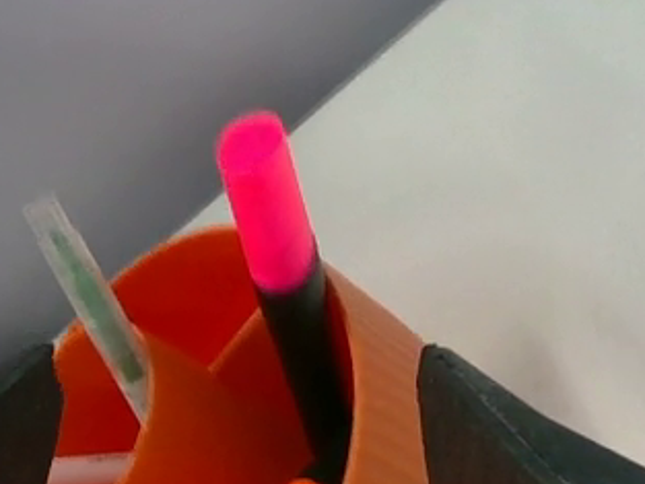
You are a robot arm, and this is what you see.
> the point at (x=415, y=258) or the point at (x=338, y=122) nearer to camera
point at (x=415, y=258)
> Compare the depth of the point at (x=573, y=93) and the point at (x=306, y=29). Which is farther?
point at (x=306, y=29)
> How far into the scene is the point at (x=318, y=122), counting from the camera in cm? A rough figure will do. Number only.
38
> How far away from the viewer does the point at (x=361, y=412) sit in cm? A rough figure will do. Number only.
18
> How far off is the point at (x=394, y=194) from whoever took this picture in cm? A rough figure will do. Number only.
33
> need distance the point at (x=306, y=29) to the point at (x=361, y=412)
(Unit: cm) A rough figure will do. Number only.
30
